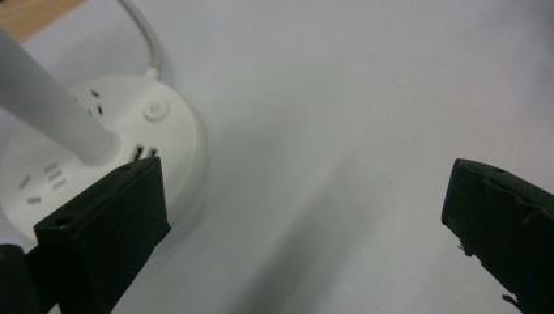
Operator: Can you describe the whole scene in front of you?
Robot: A pale, smooth surface fills most of the view, with soft shadows across it. On the left is a white round base with a white post rising from it and a cable running off behind. My two dark gripper fingers reach in from the lower left and the right edge.
Operator: The stem at (46, 98): less than 20 centimetres from camera?
Robot: Yes
Operator: distance the button at (156, 110) and the spot at pixel (107, 28)
Robot: approx 13.3 centimetres
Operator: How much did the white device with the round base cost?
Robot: I can't tell from a photo.
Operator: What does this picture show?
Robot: It shows a white round base with a post and a cable on a pale surface, seen between my two dark gripper fingers.
Operator: How much is the distance from the stem at (46, 98) to the spot at pixel (359, 182)?
Robot: About 17.5 centimetres apart.
